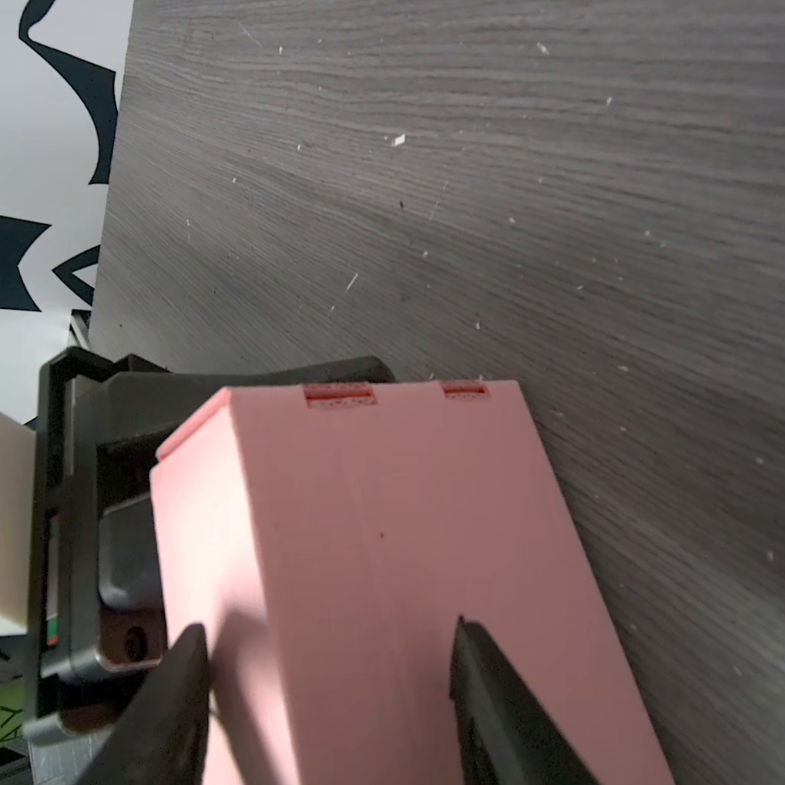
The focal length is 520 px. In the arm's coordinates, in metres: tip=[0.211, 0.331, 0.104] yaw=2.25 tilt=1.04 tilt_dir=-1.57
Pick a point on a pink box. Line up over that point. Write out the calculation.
Pink box: at (360, 513)
Spot straight below the gripper: (328, 648)
Offset right in the image ≈ -0.002 m
Offset up in the image ≈ 0.022 m
Image right, in the arm's axes = (cos(yaw), sin(yaw)) = (cos(2.25), sin(2.25)) = (-0.628, 0.778)
Image up, in the arm's axes = (-sin(yaw), cos(yaw)) = (-0.778, -0.628)
Move = offset right × image right + offset up × image up = -0.002 × (-0.628, 0.778) + 0.022 × (-0.778, -0.628) = (-0.016, -0.015) m
Target = tip + move = (0.211, 0.331) + (-0.016, -0.015) = (0.195, 0.316) m
Length of the move = √((-0.016)² + (-0.015)²) = 0.022 m
Already lined up (within 0.02 m)? 0.022 ≥ 0.02, so no
